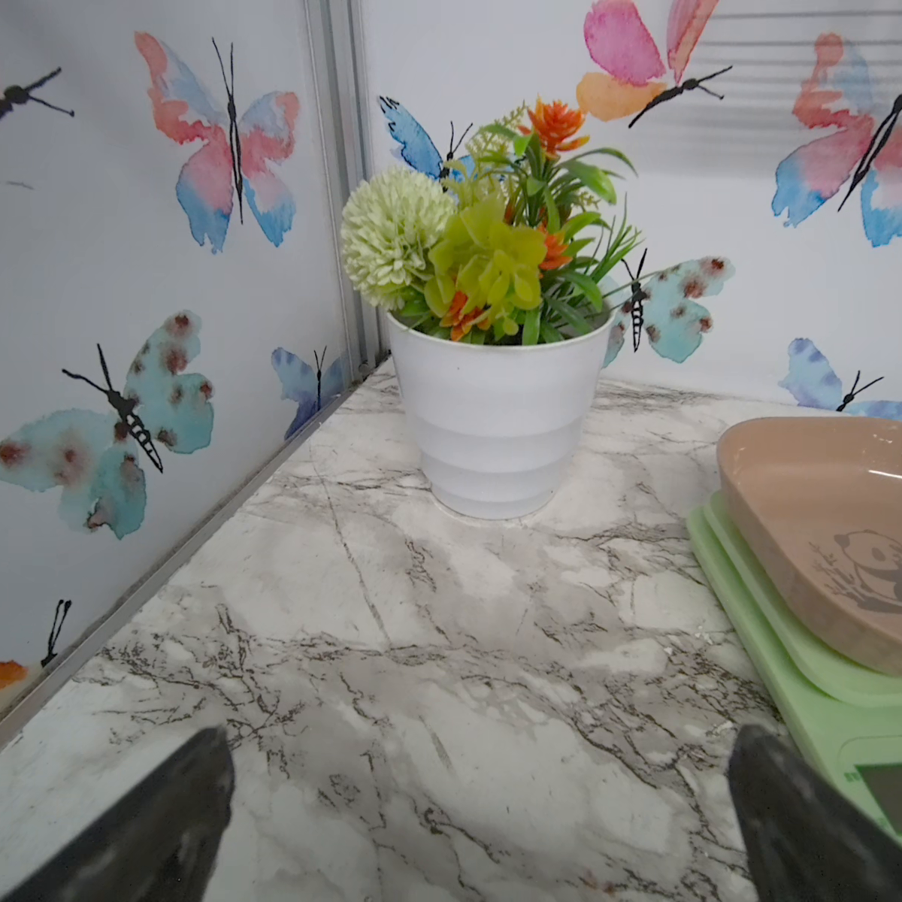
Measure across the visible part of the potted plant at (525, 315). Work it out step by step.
Physical span ≈ 14.8 cm
Edge pixels: (465, 157), (576, 445)
Apparent span = √((576 - 465)² + (445 - 157)²) = 309 px
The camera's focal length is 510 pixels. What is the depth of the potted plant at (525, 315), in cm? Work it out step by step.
Distance from the camera = focal length · physical span / apparent span = 510 · 14.8 / 309 = 24.4 cm
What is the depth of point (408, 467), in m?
0.355
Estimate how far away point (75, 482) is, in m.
0.293
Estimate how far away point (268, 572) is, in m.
0.278
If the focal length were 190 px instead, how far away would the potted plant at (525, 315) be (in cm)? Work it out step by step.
Distance from the camera = focal length · physical span / apparent span = 190 · 14.8 / 309 = 9.1 cm
